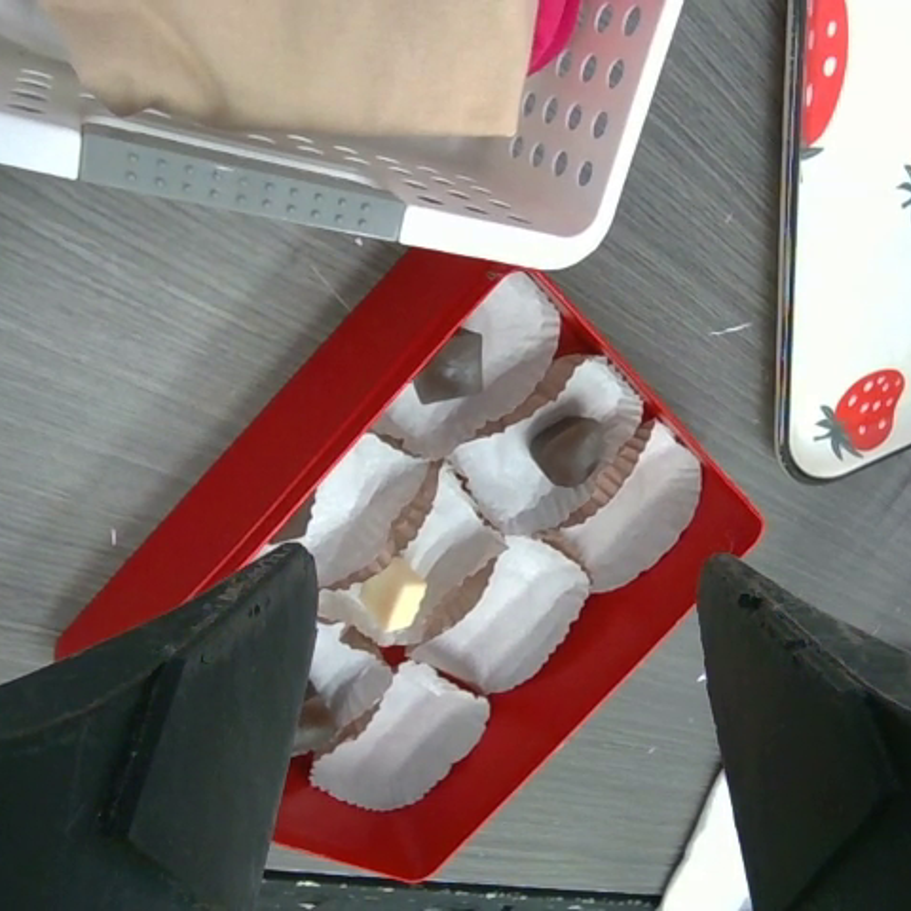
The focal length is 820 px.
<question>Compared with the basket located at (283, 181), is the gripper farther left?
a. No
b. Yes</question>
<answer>a. No</answer>
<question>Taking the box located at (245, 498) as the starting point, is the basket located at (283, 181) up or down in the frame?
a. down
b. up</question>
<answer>b. up</answer>
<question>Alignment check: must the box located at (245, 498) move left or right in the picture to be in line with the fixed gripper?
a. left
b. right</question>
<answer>b. right</answer>
